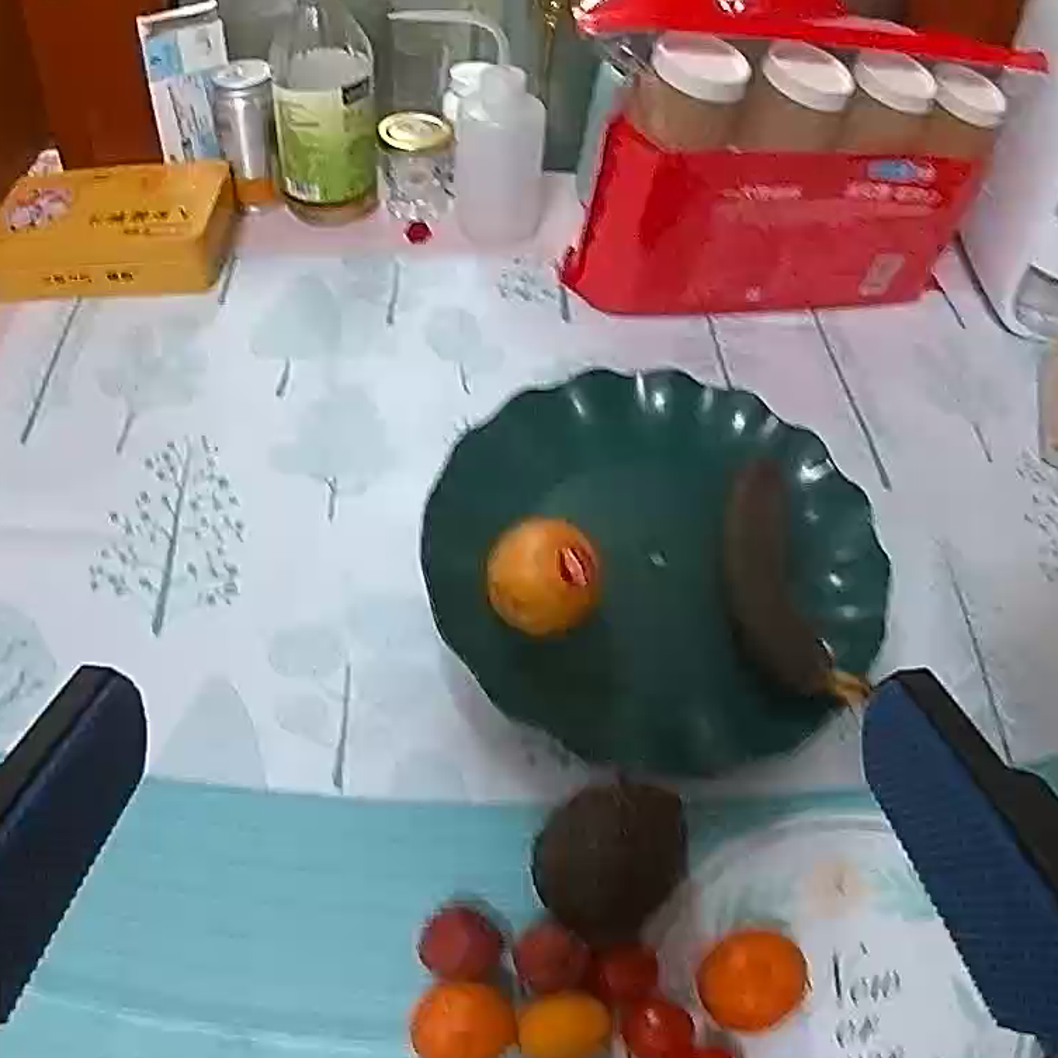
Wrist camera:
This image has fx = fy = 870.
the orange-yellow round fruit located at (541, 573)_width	2.0 in
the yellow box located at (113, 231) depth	21.3 in
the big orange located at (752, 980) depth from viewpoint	10.7 in
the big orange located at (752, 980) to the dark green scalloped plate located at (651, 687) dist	5.9 in
